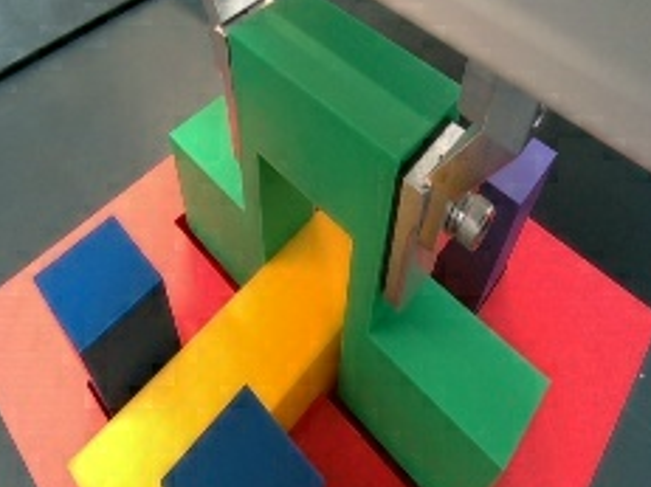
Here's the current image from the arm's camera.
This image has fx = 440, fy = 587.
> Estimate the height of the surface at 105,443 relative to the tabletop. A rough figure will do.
3 inches
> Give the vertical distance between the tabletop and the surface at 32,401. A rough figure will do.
2 inches
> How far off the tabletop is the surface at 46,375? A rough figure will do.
2 inches
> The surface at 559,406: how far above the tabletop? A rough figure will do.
2 inches
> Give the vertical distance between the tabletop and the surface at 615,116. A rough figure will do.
7 inches
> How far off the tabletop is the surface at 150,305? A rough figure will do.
4 inches
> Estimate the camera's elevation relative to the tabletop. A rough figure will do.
9 inches
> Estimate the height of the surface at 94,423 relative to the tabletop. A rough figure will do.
2 inches
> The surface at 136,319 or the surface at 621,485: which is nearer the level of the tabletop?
The surface at 621,485
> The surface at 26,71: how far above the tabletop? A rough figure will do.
0 inches
